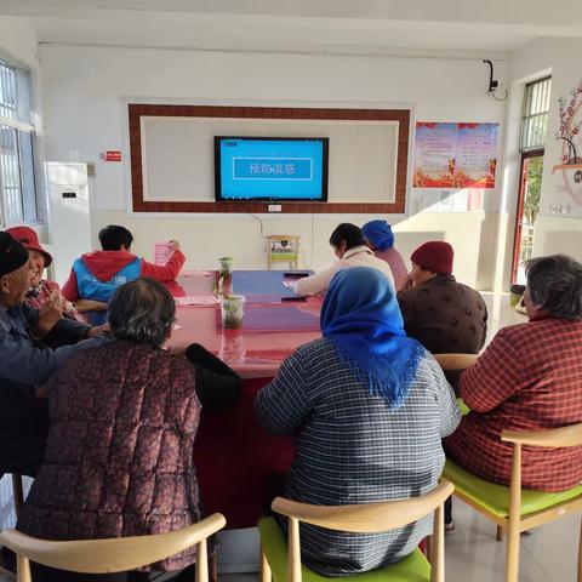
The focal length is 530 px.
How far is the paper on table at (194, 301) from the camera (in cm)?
273.4
